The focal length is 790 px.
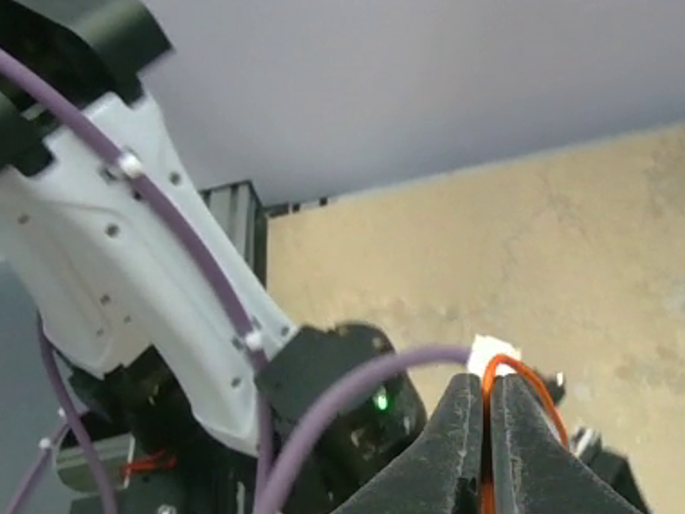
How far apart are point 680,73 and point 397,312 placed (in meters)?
0.40

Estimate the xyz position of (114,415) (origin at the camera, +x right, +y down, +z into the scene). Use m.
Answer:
(-0.150, 0.108, 0.559)

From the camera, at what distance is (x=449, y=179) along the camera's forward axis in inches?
31.56

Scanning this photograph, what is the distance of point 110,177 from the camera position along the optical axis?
1.081ft

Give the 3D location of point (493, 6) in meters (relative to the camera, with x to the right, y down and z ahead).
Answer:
(0.141, -0.233, 0.729)

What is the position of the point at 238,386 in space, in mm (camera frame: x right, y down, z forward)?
(-46, 60, 375)

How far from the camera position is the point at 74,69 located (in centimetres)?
33.1

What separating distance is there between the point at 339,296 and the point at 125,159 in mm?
419

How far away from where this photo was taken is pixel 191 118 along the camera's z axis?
0.81m

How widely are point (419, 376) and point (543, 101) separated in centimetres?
34.0

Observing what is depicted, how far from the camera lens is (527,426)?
10.7cm

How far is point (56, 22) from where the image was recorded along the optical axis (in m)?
0.32

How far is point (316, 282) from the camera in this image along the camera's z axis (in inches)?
29.44

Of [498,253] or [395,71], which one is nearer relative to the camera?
[498,253]

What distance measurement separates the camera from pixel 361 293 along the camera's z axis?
72.2 centimetres

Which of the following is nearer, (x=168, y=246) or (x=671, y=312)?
(x=168, y=246)

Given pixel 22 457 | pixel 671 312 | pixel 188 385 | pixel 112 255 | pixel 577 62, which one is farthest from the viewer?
pixel 577 62

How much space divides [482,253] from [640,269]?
14.5 cm

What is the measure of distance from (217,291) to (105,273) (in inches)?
1.76

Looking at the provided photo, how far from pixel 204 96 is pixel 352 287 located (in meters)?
0.24

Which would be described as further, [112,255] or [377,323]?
[377,323]

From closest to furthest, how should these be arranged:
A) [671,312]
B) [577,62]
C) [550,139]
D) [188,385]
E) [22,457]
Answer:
1. [188,385]
2. [671,312]
3. [22,457]
4. [577,62]
5. [550,139]

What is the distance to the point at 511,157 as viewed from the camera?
2.788 feet
